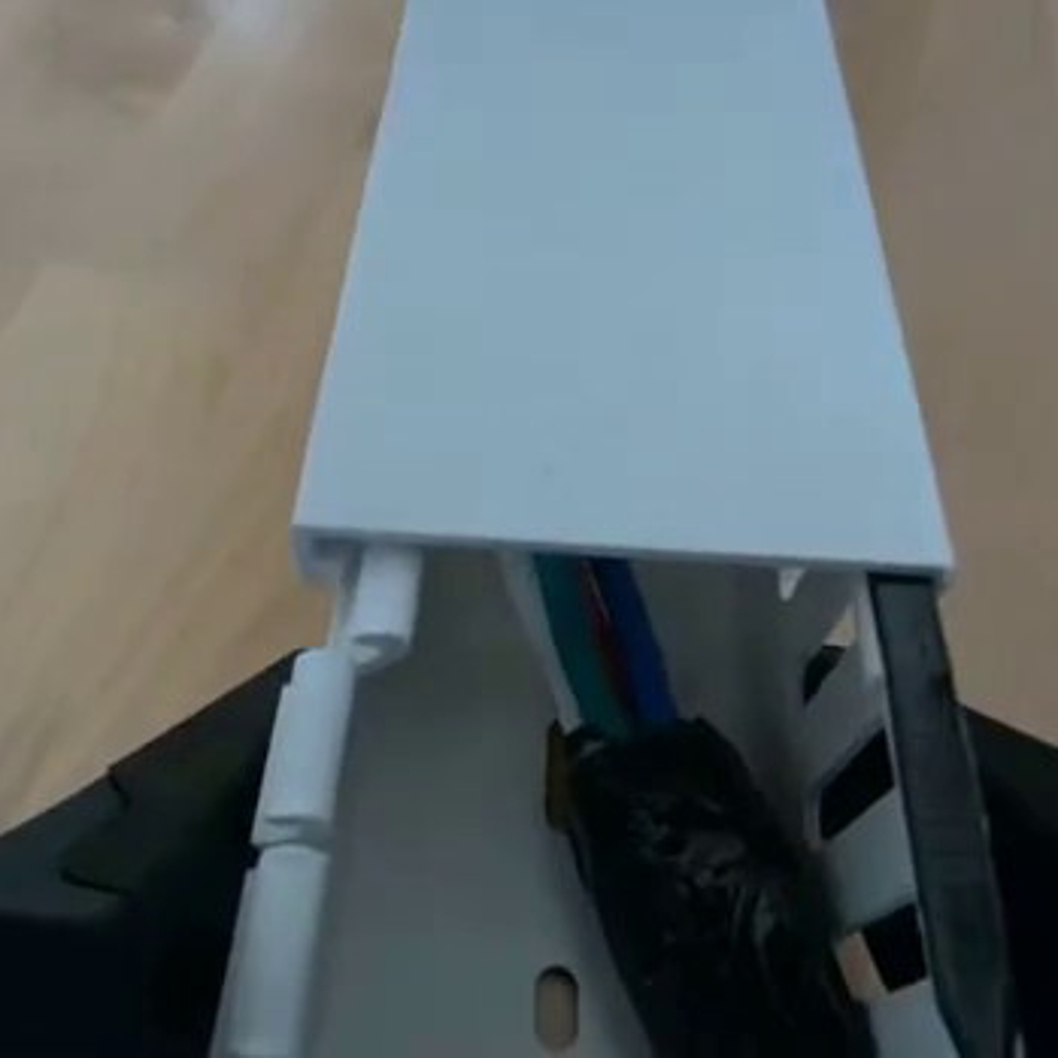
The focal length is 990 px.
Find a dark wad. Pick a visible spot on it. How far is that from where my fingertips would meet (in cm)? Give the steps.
Where the fingertips would meet: pixel (579, 694), depth ~ 11.0 cm
Dark wad: pixel (680, 847), depth ~ 8.5 cm
Forward = object depth - fingertip depth = 8.5 - 11.0 = -2.5 cm
Right of the fingertips ~ 0.6 cm
Down from the fingertips ~ 0.9 cm
Total distance = sqrt(forward**2 + right**2 + down**2) = sqrt((-2.5)**2 + 0.6**2 + 0.9**2) = 2.7 cm
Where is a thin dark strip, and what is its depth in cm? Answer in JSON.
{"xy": [923, 801], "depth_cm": 6.9}
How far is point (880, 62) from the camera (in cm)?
19.3
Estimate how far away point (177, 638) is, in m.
0.126
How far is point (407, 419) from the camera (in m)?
0.080
